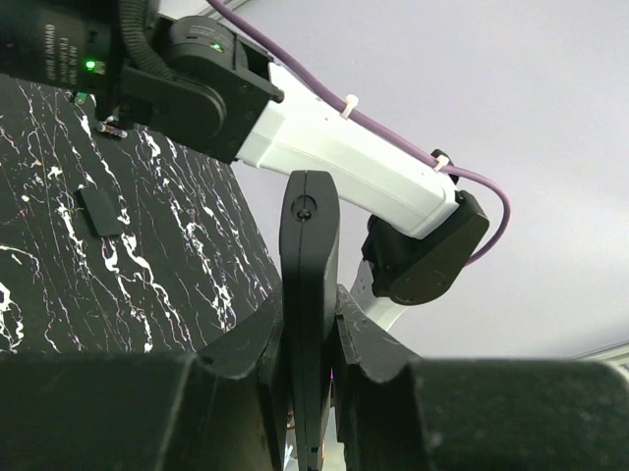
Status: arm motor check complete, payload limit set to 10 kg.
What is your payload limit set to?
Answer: 10 kg
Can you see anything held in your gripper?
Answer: No, I can't see anything held, though the gripper blocks part of my view.
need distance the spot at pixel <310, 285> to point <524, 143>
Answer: 82.5 cm
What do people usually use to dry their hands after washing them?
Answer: A towel
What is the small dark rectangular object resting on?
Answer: It is resting on a black surface with white marble-like veins.
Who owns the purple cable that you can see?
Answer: I can't tell who owns it from a photo.
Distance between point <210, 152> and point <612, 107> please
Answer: 81.6 cm
